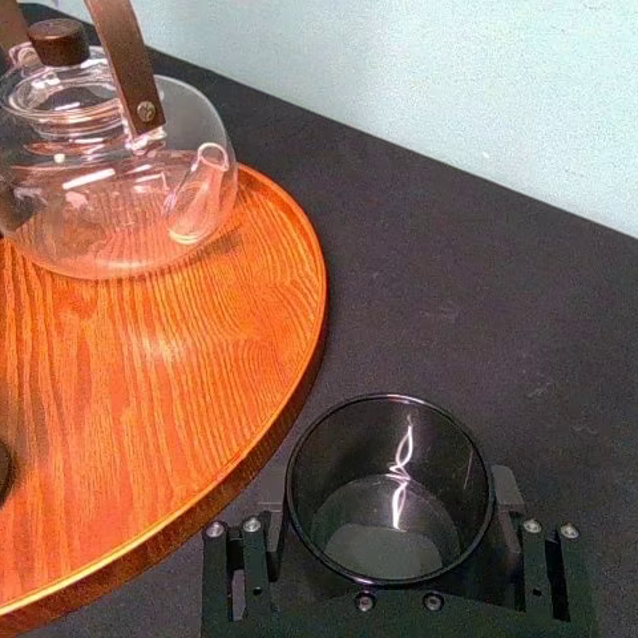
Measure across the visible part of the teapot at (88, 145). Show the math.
Physical size ~ 15.4 cm
Edges: (10, 48), (179, 258)
Size in pixels = sqrt((179 - 10)**2 + (258 - 48)**2) = 270 px
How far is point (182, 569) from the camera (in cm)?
20.1
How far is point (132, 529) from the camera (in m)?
0.210
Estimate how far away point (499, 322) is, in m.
0.288
